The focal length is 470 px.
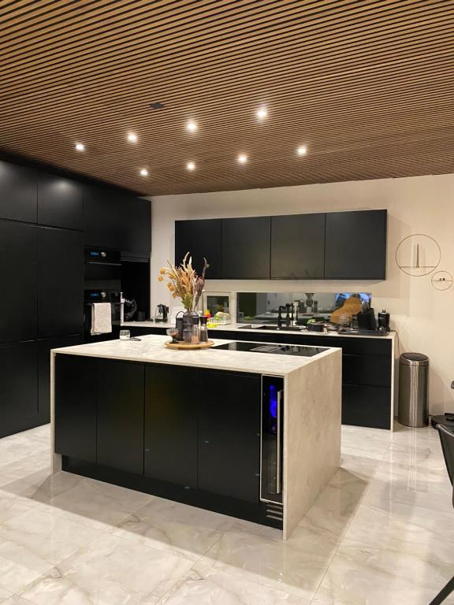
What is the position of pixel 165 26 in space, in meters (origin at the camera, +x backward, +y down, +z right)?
(-2.35, -1.38, -0.30)

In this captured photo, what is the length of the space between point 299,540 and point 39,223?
3.82 m

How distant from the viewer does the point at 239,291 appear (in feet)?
20.6

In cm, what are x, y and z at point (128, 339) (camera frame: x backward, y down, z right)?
(-405, 32, -84)

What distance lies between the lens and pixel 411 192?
534 centimetres

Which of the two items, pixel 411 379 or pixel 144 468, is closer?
pixel 144 468

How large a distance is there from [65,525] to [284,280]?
3.92 meters

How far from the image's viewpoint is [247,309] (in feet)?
20.6

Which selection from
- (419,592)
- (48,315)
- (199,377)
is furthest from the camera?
(48,315)

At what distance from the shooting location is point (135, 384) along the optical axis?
10.6ft

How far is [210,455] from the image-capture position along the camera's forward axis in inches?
116

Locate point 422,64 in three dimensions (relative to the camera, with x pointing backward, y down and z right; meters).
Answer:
(-2.69, -1.35, 1.11)

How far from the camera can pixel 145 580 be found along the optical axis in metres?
2.27

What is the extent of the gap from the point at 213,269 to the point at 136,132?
7.92 ft

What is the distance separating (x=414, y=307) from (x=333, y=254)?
1092mm

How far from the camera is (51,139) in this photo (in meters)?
4.17

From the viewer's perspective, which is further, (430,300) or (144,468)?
(430,300)

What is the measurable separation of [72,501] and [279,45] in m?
3.05

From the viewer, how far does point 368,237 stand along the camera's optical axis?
17.2ft

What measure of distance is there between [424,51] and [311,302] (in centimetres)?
358

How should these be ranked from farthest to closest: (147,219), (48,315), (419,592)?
(147,219)
(48,315)
(419,592)

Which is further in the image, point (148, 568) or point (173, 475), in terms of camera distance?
point (173, 475)

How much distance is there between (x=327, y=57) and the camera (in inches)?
103
